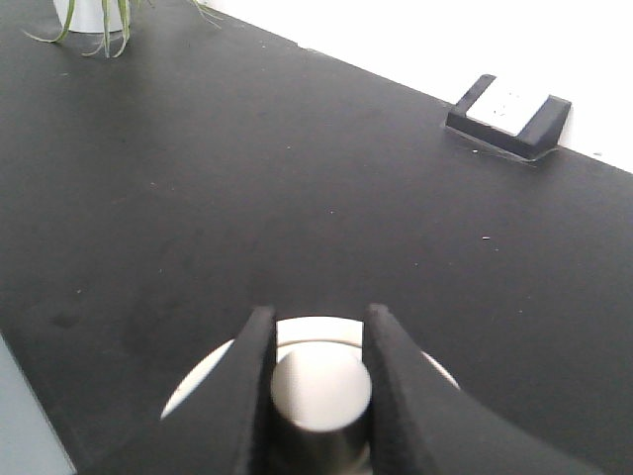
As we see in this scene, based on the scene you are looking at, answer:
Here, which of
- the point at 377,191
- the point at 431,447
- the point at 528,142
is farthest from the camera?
the point at 528,142

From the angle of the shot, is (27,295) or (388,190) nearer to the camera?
(27,295)

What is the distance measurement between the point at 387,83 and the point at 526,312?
0.590 metres

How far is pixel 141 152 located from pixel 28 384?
1.192ft

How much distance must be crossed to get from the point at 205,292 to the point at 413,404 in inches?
15.62

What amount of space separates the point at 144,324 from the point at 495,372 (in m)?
0.295

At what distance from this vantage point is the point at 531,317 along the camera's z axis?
18.00 inches

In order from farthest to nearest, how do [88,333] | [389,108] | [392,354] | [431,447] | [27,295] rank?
[389,108] → [27,295] → [88,333] → [392,354] → [431,447]

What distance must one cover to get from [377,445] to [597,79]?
29.32 inches

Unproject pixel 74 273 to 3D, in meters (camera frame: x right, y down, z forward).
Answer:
(-0.228, 0.050, 0.467)

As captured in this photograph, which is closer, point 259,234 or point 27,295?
point 27,295

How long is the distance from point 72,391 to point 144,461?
1.159ft

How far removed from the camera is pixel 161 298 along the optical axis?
0.447 metres

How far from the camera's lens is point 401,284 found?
48.2 centimetres

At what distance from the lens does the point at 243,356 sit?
0.312ft

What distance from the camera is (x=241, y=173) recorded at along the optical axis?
63.4cm

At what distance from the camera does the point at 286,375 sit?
103 mm

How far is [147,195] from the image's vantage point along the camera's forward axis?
0.580 meters

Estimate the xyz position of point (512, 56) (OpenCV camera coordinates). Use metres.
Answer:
(0.304, -0.254, 0.764)

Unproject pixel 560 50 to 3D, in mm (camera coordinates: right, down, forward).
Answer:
(350, -244, 709)

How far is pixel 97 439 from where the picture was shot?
1.105ft

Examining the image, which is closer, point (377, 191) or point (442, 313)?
point (442, 313)

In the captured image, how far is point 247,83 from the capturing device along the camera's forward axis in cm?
89.3
